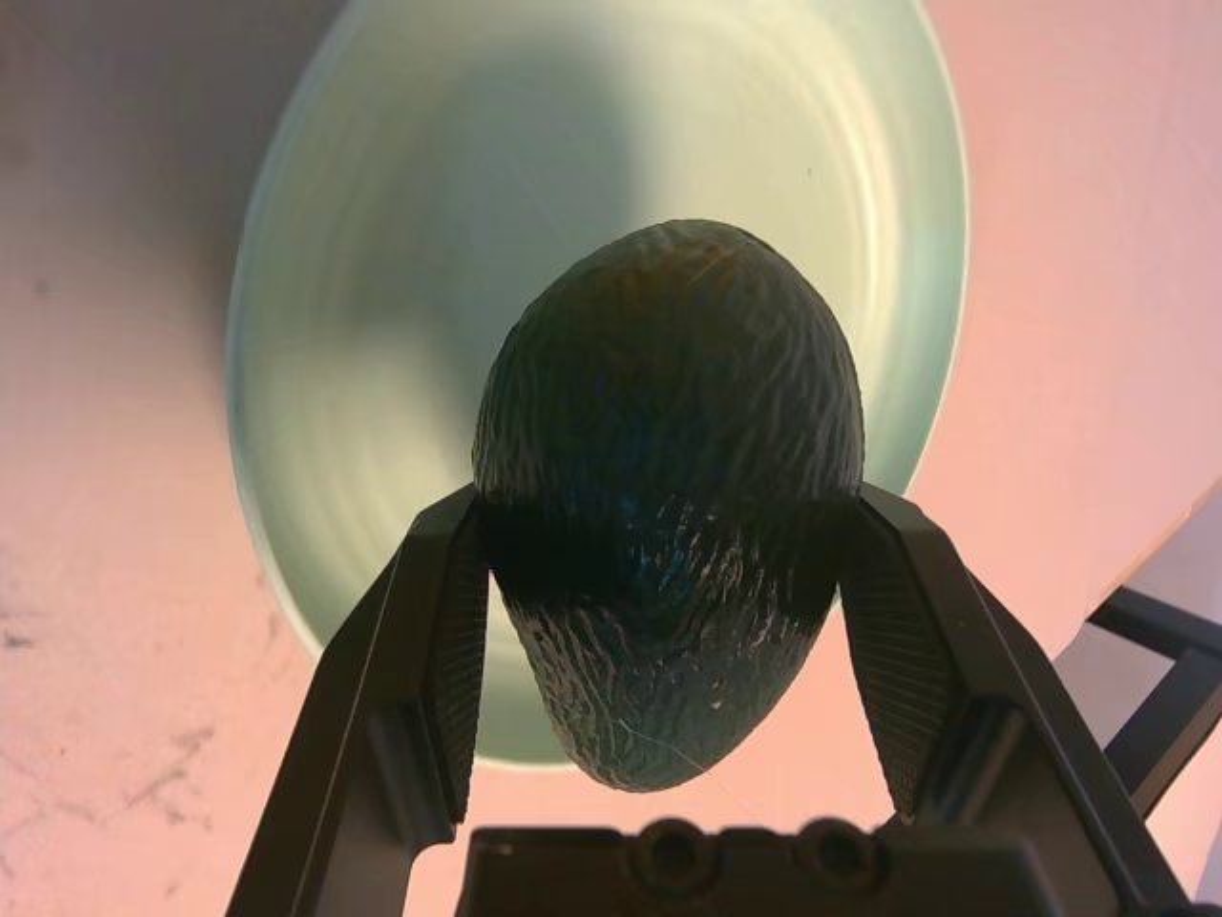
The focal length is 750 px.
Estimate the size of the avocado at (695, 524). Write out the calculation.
Real span ≈ 7.4 cm
Edge pixels: (592, 254), (767, 713)
Span in the image = √((767 − 592)² + (713 − 254)²) = 491 px
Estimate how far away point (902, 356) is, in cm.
22.3
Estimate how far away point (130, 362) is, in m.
0.12
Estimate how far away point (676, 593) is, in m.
0.09
